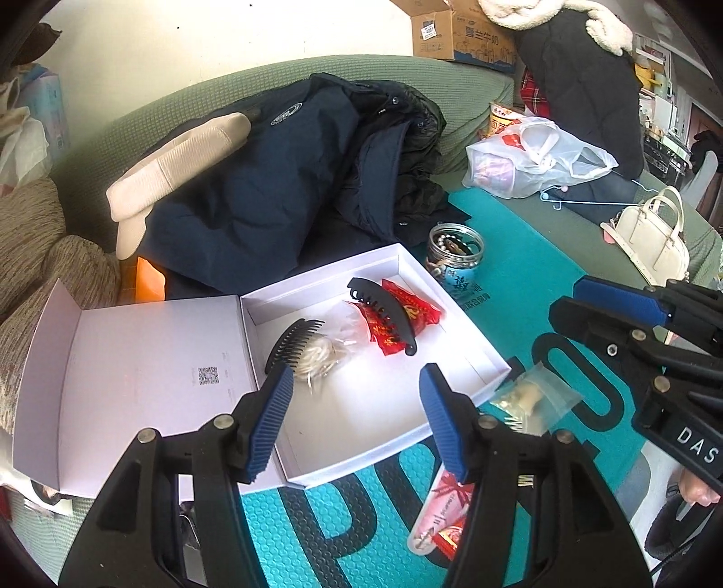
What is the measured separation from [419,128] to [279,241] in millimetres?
351

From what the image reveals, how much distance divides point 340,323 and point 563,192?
783 mm

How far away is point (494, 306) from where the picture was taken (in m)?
0.407

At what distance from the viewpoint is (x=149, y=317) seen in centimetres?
27.9

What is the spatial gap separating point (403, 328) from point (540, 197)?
0.720 meters

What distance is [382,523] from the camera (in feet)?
0.701

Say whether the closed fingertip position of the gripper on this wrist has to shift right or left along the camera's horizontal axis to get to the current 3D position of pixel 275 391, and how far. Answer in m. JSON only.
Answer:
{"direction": "left", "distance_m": 0.030}

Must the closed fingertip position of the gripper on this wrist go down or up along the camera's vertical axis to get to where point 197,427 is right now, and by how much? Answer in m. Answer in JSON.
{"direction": "down", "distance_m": 0.090}

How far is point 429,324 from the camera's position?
38.5cm

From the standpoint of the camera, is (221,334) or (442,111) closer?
(221,334)

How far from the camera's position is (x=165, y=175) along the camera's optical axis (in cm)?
24.4

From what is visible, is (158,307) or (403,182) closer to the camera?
(158,307)

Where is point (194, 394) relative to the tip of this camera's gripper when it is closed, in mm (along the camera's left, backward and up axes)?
(162, -102, -66)

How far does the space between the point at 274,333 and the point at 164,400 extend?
196mm

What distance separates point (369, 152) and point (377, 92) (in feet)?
0.389

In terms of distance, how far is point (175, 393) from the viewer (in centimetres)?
22.5

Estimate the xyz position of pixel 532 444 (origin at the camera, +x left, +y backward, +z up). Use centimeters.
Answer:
(-5.4, -6.4, -4.7)

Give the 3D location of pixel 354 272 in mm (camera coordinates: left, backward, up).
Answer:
(4, -417, 31)

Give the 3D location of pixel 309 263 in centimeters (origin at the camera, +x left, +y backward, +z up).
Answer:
(6.7, -39.2, 4.2)

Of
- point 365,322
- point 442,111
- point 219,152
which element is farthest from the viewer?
point 442,111

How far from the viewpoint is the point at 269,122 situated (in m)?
0.361

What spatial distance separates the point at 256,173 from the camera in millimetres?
312

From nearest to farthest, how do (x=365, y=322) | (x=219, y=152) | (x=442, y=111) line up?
(x=219, y=152)
(x=365, y=322)
(x=442, y=111)

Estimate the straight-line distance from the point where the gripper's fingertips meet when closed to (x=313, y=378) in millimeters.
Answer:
219

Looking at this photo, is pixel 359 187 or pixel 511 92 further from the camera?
pixel 511 92

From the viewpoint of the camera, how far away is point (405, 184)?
1.537 feet

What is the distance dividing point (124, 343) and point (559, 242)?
2.747 feet
